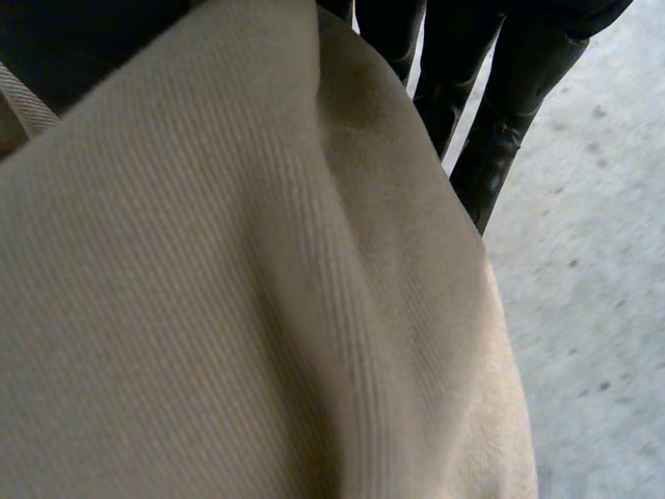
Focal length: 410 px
Could you check if point (461, 123) is closer to the camera than 0.2 meters? -> No.
Is point (607, 119) more remote from the camera than point (655, 292)? -> Yes.
how far away is point (640, 17) from the camera in this shot
Answer in meters. -> 0.58 meters.
From the camera, how far is point (544, 253)? Answer in meters. -> 0.47 meters.
Does point (580, 214) sit beyond the 1 meter mark from the camera? -> No.
Tell me the distance from the camera to point (579, 274). Answer in meters. -> 0.45 meters.
